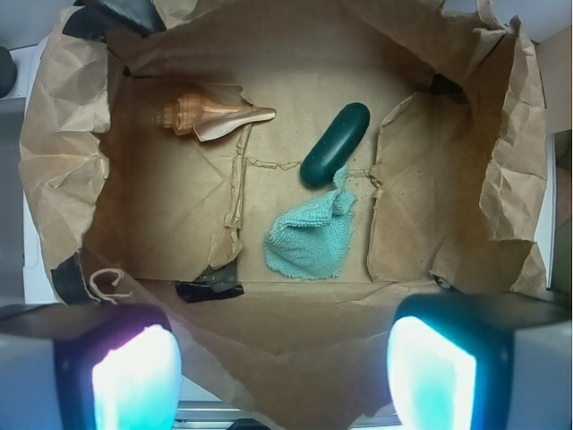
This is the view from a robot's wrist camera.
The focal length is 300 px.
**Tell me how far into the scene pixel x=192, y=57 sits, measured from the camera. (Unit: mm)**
Looks like 212 millimeters.

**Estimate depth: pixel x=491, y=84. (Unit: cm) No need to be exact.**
Somewhere near 15 centimeters.

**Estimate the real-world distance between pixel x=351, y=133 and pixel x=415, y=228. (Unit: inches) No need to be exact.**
Somewhere around 4 inches.

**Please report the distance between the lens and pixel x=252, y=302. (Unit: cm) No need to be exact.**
Roughly 22 centimeters.

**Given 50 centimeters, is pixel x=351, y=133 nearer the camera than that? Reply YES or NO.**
YES

